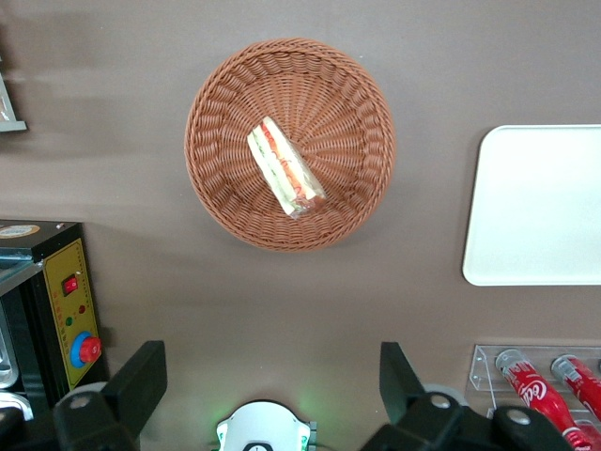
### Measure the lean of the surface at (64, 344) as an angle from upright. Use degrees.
4

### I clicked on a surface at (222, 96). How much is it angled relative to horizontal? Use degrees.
62

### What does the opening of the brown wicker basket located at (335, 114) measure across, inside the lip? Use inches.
10.9

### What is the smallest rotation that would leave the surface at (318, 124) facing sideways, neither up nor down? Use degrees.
88

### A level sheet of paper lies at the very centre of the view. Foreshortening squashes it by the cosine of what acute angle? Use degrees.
18

